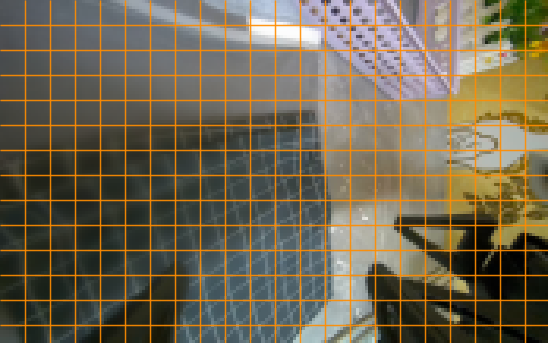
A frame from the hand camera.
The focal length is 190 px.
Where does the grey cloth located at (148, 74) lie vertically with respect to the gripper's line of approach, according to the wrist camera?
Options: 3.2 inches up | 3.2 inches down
3.2 inches up

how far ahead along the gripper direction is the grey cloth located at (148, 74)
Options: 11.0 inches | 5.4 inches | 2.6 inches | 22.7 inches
2.6 inches

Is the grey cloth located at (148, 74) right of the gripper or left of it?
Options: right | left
left

